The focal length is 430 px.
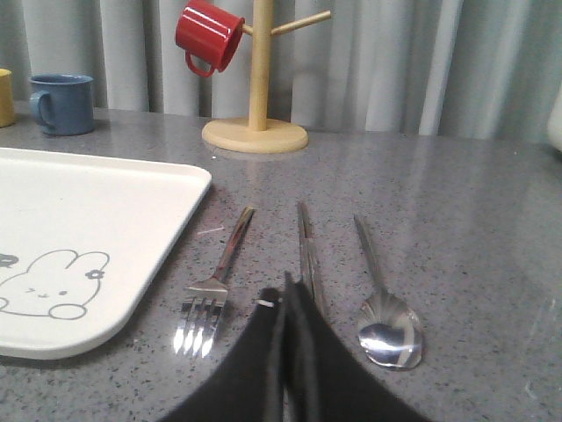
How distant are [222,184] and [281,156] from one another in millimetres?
121

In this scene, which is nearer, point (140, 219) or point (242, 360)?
point (242, 360)

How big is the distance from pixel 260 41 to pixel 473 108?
0.359 m

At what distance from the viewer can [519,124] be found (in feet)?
2.269

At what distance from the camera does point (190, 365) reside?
218 millimetres

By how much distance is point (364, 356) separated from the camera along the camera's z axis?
0.231 meters

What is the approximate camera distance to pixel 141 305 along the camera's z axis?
258 millimetres

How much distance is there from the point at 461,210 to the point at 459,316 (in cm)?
17.8

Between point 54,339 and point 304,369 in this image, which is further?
point 54,339

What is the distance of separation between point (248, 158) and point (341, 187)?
0.130 meters

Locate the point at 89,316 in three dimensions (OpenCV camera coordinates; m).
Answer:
(-0.105, 0.065, 0.243)

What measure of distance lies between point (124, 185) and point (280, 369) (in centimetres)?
37.0

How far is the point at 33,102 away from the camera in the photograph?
532 mm

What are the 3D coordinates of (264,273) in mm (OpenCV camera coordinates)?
(-9, 50, 298)

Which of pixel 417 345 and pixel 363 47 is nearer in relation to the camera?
pixel 417 345

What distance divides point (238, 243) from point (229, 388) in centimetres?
26.4

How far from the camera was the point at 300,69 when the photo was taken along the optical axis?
662 mm

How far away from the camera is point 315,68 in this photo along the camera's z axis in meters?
0.661

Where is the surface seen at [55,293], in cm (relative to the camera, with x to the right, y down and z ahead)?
(-13.3, 5.5, 26.0)

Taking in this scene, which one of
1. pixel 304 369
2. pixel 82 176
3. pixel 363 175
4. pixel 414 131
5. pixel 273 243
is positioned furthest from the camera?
pixel 414 131

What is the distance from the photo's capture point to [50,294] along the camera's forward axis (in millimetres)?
259

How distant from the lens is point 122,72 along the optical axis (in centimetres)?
68.8

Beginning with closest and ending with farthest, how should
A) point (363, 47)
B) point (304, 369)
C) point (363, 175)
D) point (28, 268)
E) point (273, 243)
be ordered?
point (304, 369)
point (28, 268)
point (273, 243)
point (363, 175)
point (363, 47)
